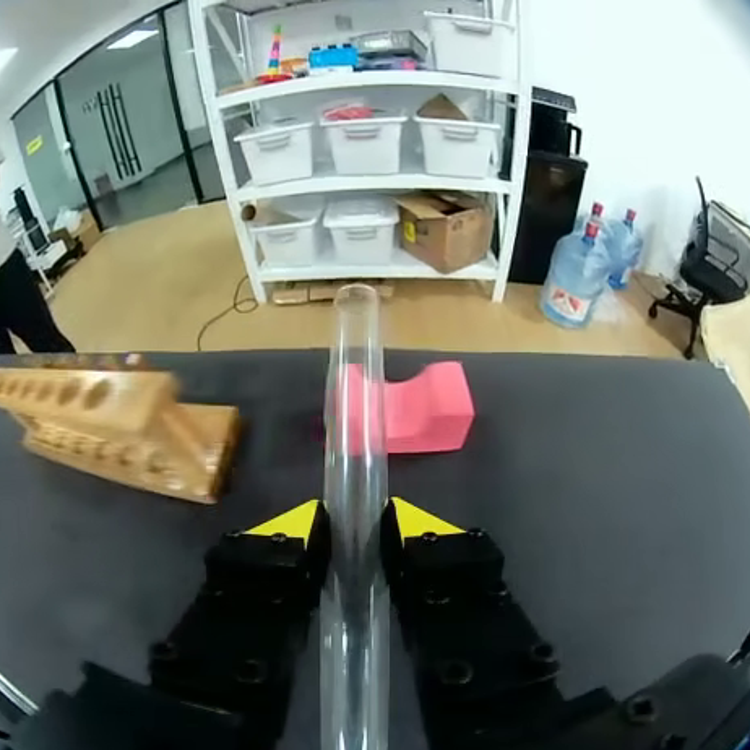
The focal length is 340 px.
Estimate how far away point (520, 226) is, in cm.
134.8
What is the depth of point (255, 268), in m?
1.464
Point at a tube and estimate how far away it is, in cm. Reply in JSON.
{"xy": [353, 607], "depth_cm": 9.0}
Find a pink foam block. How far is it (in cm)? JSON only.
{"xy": [429, 409], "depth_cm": 19.0}
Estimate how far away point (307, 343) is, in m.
1.408
